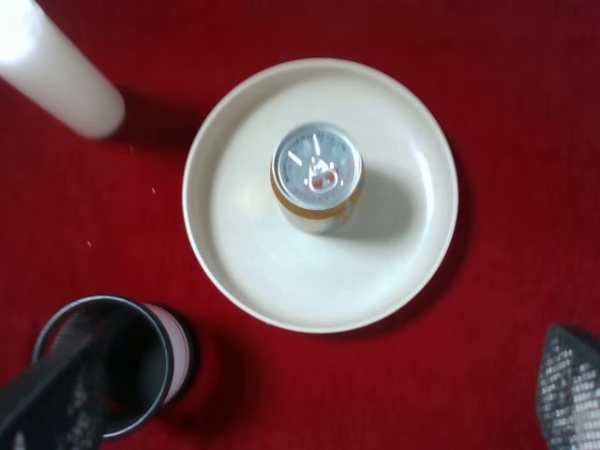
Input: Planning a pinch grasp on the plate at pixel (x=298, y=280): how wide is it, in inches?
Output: 8.2 inches
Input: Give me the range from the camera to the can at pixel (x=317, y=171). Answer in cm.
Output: 37.9 centimeters
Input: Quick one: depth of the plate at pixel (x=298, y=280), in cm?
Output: 45.6 centimeters
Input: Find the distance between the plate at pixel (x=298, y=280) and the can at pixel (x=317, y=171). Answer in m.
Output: 0.112 meters
